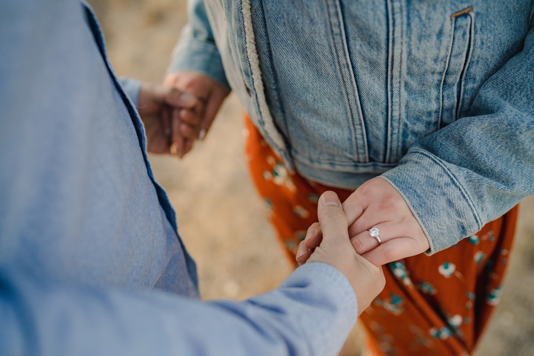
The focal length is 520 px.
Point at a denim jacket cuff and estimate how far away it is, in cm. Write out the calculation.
Pixel: (432, 201)
Edge pixels: (405, 156), (462, 238)
Size in the image = sqrt((462 - 405)^2 + (238 - 156)^2) = 100 px
Physical size ≈ 11.0 cm
Depth = focal length * physical size / size in the image = 520 * 11.0 / 100 = 57.2 cm
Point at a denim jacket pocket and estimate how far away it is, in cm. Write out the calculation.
Pixel: (456, 66)
Edge pixels: (446, 125), (467, 7)
Size in the image = sqrt((467 - 446)^2 + (125 - 7)^2) = 120 px
Physical size ≈ 12.9 cm
Depth = focal length * physical size / size in the image = 520 * 12.9 / 120 = 55.9 cm
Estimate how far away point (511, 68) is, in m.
0.56
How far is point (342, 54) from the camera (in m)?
0.57
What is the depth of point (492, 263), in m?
0.78
